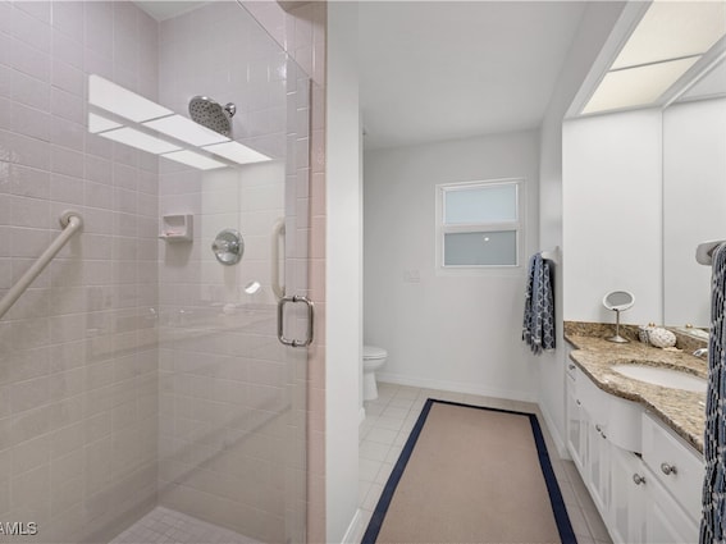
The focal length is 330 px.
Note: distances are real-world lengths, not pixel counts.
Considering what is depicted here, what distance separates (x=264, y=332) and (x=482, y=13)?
1887 mm

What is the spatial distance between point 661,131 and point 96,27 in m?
2.80

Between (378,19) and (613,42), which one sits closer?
(613,42)

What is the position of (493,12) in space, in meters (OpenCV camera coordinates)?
(0.66, -1.32, 1.68)

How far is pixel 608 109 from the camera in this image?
203 cm

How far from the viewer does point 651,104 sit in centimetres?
197

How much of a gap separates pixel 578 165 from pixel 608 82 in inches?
19.1

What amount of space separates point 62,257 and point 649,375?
235cm

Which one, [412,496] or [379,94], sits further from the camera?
[379,94]

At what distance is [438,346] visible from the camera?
10.9ft

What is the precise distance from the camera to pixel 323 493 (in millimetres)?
1269

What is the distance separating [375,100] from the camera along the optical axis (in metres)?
2.54

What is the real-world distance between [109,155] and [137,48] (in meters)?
0.43

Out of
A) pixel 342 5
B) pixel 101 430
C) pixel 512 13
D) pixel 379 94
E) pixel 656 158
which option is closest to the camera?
pixel 101 430

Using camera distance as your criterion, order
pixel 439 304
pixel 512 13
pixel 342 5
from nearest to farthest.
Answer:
pixel 342 5
pixel 512 13
pixel 439 304

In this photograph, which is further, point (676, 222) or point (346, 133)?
point (676, 222)

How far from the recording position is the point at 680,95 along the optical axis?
184 centimetres

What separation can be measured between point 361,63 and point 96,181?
1709 millimetres

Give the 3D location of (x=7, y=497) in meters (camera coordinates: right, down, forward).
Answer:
(-0.98, 0.62, 0.89)

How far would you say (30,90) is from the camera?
93 centimetres

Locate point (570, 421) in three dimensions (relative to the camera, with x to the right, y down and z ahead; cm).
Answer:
(122, 88, 195)

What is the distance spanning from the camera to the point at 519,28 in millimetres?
1795

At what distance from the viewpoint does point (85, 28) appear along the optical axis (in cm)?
106
